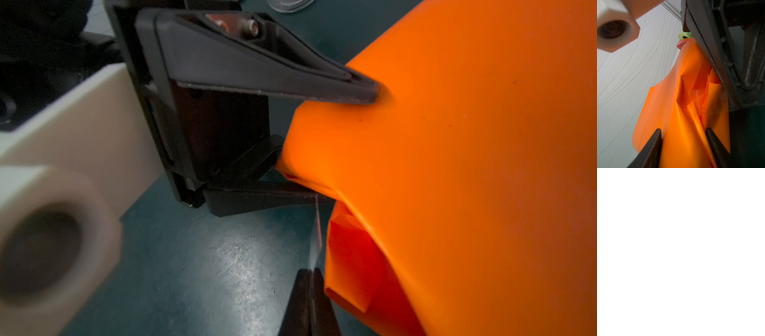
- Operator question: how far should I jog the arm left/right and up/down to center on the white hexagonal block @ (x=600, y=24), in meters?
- Left by 0.041 m and up by 0.091 m.
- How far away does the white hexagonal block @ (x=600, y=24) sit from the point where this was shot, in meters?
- 0.046 m.
